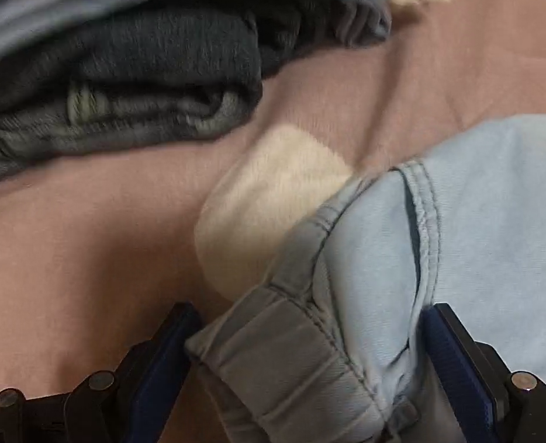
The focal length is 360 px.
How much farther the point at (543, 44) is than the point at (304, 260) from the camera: 3.2 inches.
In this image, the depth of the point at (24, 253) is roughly 4.3 inches.
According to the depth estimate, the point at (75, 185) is 4.8 inches from the camera.
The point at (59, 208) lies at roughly 4.7 inches from the camera.
